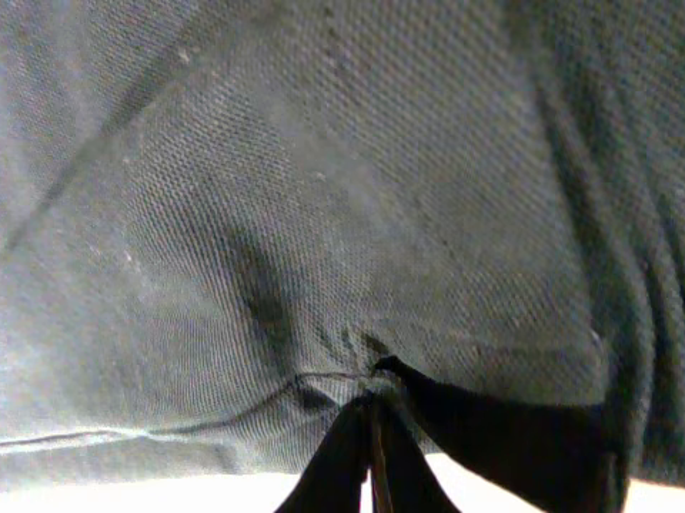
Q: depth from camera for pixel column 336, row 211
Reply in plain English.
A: Looking through the camera, pixel column 336, row 211 is about 7.7cm away.
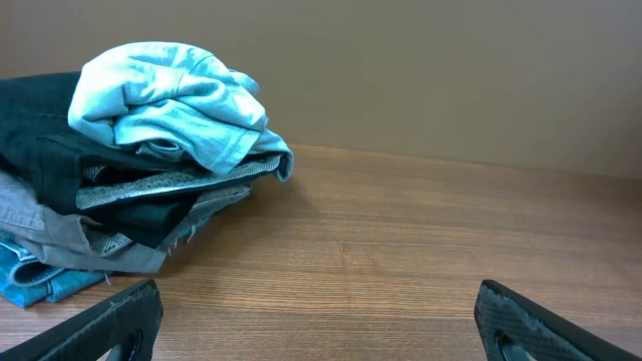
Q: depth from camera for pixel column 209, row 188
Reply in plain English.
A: Looking through the camera, pixel column 209, row 188 is about 30.4cm away.
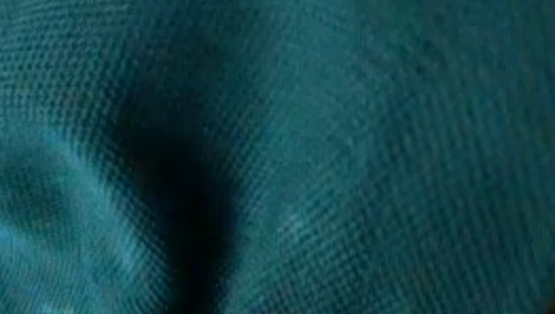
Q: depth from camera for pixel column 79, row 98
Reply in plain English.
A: Looking through the camera, pixel column 79, row 98 is about 8.5cm away.
